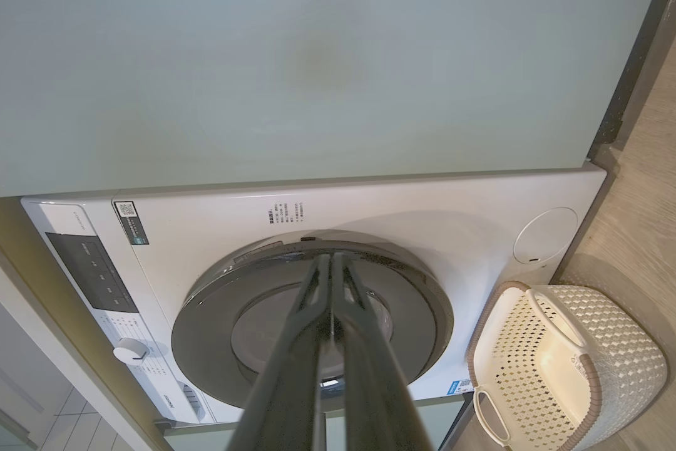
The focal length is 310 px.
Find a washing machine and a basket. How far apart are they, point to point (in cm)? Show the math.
Washing machine: at (184, 259), depth: about 42.1 cm
Basket: at (568, 365), depth: about 54.3 cm
Difference in the image plane: about 66.7 cm
Depth difference = 54.3 - 42.1 = 12.2 cm
Distance = sqrt(difference in the image plane^2 + depth difference^2) = sqrt(66.7^2 + 12.2^2) = 67.8 cm
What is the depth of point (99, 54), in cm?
28.1
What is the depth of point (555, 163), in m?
0.41
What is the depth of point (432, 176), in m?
0.41
